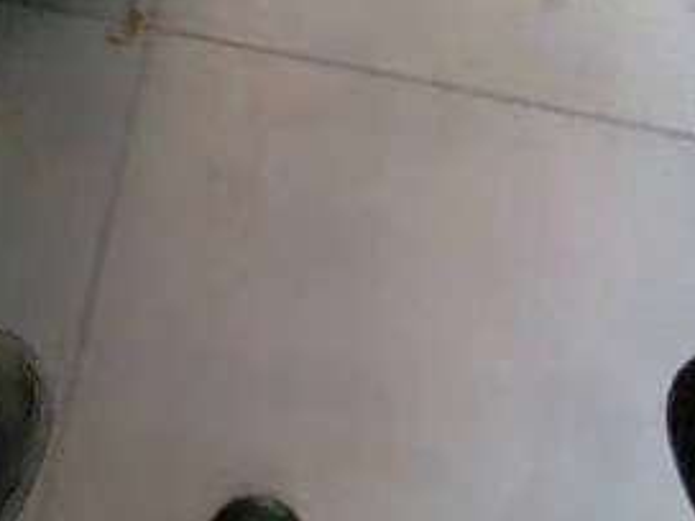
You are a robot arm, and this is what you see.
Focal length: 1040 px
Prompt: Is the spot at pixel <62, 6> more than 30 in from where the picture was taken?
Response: No

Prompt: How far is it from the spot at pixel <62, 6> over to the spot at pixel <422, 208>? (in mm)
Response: 254

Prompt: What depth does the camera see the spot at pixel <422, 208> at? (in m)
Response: 0.625

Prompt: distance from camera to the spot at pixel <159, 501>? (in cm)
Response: 60.7

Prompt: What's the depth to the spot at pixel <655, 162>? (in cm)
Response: 63.6

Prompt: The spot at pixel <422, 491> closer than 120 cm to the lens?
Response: Yes

